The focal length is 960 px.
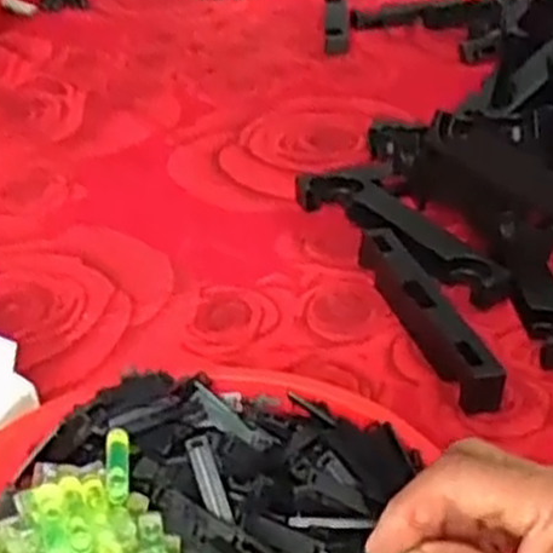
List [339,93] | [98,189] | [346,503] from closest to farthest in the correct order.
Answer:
[346,503] < [98,189] < [339,93]

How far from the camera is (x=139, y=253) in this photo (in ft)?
2.557

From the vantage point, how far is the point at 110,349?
2.190ft

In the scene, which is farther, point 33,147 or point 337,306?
point 33,147

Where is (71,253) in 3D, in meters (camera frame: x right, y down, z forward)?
(-0.164, -0.018, 0.786)

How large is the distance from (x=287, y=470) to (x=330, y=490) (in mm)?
23

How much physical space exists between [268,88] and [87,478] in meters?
0.796

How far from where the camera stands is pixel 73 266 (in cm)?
76.7

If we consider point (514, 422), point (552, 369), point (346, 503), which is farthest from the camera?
point (552, 369)

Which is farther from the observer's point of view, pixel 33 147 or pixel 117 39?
pixel 117 39

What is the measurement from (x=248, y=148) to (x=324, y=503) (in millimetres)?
580

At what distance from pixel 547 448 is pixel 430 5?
0.927 metres

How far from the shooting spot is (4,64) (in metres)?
1.186

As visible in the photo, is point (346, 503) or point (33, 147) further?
point (33, 147)

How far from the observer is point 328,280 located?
2.358 feet

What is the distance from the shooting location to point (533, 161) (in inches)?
30.82

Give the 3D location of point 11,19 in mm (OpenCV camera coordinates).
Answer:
(-361, -350, 1347)

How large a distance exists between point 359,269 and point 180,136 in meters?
0.322

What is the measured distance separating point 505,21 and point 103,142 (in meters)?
0.523

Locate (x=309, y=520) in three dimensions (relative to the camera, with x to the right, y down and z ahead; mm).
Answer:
(15, 111, 433)

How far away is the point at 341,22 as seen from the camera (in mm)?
1314

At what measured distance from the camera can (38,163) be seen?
3.049 feet

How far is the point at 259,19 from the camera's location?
1.377 m
